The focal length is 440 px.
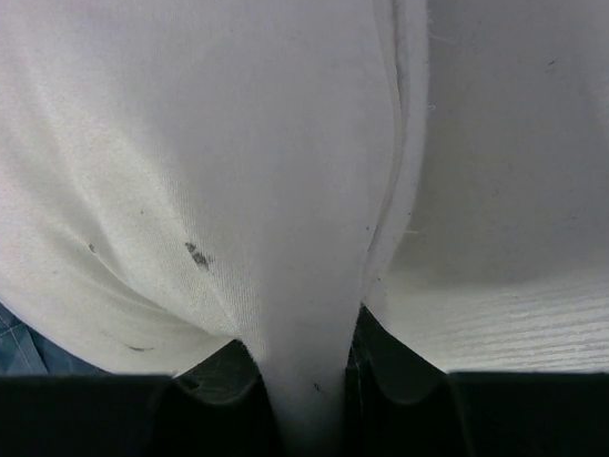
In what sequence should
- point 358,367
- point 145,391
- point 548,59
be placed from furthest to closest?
point 548,59
point 358,367
point 145,391

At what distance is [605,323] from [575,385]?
0.620 ft

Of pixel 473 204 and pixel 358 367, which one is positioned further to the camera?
pixel 473 204

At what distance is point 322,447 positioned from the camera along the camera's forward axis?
8.6cm

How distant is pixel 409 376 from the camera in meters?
0.073

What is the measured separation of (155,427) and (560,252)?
0.669ft

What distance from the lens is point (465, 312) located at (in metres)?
0.229

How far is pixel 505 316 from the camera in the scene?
21.4 cm

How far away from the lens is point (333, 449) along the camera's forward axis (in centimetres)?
8.8

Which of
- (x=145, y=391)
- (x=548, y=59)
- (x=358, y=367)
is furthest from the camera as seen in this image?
(x=548, y=59)

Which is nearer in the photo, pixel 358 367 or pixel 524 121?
pixel 358 367

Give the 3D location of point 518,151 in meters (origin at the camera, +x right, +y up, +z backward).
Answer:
(0.099, 0.036, -0.198)

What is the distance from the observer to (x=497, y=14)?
0.196 m

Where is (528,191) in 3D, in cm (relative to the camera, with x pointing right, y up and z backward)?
(10.3, 1.7, -19.8)

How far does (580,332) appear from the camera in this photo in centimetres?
19.0

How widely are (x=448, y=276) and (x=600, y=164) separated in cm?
9.0

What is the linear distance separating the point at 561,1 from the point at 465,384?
7.98 inches

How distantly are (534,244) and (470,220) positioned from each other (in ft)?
0.107

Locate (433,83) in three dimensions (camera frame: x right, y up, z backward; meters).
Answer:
(0.066, 0.074, -0.223)

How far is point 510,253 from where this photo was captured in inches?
8.16

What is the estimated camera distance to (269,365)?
0.083m

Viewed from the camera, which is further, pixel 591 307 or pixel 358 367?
pixel 591 307

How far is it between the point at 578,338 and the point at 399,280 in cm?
9.6
